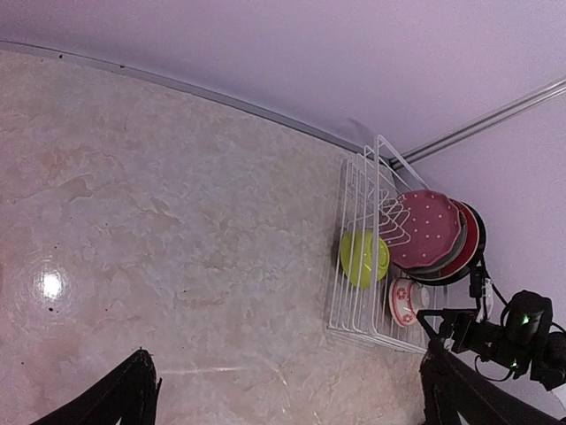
Gripper needs to go left or right to reach the lime-green bowl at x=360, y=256?
Answer:
right
How far in front of the tool tip does the lime-green bowl sit along the gripper's axis, ignoring sideways offset (millimetres)? Roughly is fine.
Answer:
373 millimetres
